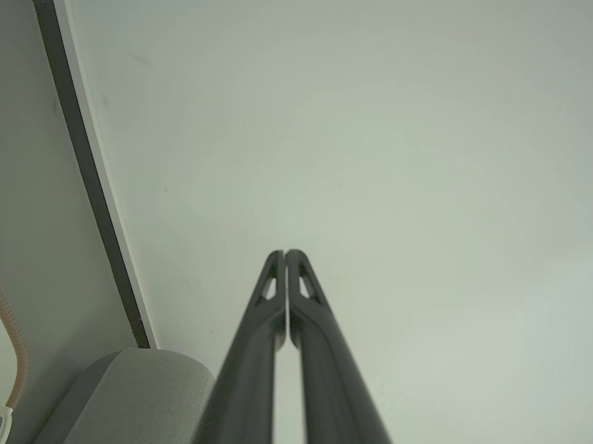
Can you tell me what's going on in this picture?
A closed dark gripper points toward a large, plain pale surface, with a dark strip on the left and a rounded grey object at the lower left.
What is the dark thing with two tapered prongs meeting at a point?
A robot gripper
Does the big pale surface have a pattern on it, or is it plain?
Plain, with a few faint marks
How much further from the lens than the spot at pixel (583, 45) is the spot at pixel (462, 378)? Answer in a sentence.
The front-to-back separation from the spot at pixel (583, 45) back to the spot at pixel (462, 378) is 17.2 inches.
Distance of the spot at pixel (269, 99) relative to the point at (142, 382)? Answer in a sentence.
The vector from the point at (142, 382) to the spot at pixel (269, 99) has a length of 25.8 inches.
